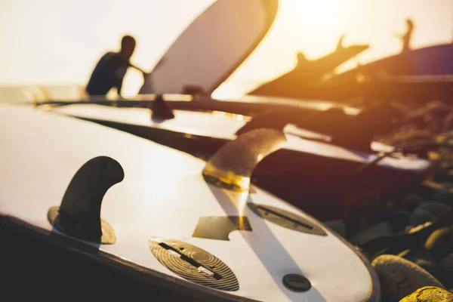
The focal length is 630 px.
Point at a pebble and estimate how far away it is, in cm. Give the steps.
Pixel: (372, 232)
Endpoints: (349, 240), (391, 226)
Size in pixels = √((391 - 349)² + (240 - 226)²) = 44 px
Actual size ≈ 9.2 cm
Depth = focal length · actual size / size in pixels = 630 · 9.2 / 44 = 131.7 cm
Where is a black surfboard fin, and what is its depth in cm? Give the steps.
Pixel: (87, 201)
Endpoints: (74, 236), (105, 156)
Size in pixels = √((105 - 74)² + (236 - 156)²) = 86 px
Actual size ≈ 12.6 cm
Depth = focal length · actual size / size in pixels = 630 · 12.6 / 86 = 92.3 cm
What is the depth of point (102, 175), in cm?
89.9
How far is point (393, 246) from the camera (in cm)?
118.2
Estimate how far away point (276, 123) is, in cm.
154.0
